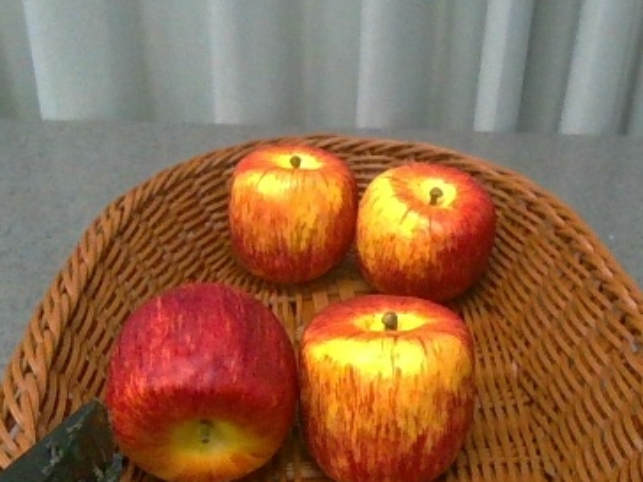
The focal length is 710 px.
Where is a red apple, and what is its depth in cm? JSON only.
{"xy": [290, 189], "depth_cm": 35.8}
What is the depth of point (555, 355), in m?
0.311
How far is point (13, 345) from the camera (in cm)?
36.5
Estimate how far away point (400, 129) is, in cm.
67.5
